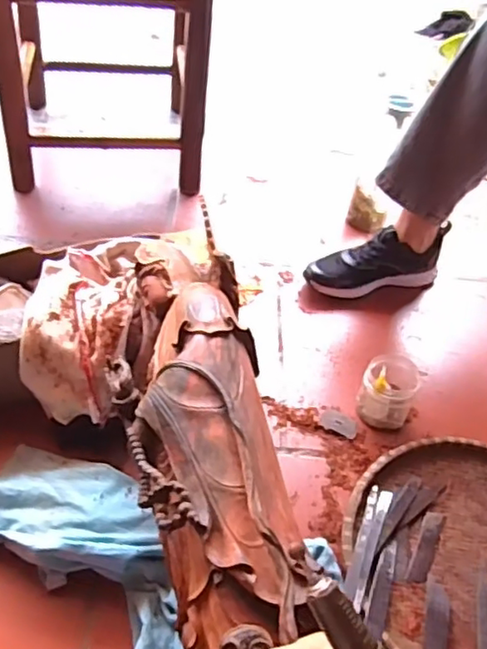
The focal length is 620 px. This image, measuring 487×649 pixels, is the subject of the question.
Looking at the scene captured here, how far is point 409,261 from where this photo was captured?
1.078 metres

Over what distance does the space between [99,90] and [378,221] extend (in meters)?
0.742

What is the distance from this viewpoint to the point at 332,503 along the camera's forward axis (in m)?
0.793

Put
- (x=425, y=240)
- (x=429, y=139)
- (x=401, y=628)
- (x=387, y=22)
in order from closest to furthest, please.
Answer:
(x=401, y=628)
(x=429, y=139)
(x=425, y=240)
(x=387, y=22)

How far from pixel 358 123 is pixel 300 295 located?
0.724 metres

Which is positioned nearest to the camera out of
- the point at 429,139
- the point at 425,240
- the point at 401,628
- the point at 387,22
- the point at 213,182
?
the point at 401,628

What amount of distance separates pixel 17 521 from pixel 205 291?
352 millimetres

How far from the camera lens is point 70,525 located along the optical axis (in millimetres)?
687

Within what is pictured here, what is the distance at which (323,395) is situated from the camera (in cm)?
92.4

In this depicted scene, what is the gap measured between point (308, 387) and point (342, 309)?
194 mm

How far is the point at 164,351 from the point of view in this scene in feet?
2.251

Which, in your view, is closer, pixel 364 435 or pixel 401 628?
pixel 401 628

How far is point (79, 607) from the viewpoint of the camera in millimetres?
672

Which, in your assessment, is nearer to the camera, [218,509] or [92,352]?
[218,509]

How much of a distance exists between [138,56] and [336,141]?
0.977m

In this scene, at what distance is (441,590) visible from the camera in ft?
2.372

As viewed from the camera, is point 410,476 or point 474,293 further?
point 474,293

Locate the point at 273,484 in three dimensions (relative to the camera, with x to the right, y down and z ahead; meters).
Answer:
(0.027, 0.147, 0.564)

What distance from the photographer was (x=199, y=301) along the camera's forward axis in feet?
2.230

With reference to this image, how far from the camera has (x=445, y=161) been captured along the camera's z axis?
937 millimetres

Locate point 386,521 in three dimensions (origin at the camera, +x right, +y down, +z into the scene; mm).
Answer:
(175, 244, 767)

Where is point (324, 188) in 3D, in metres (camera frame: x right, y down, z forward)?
(0.169, -0.285, 1.325)

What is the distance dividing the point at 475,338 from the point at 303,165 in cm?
55.6
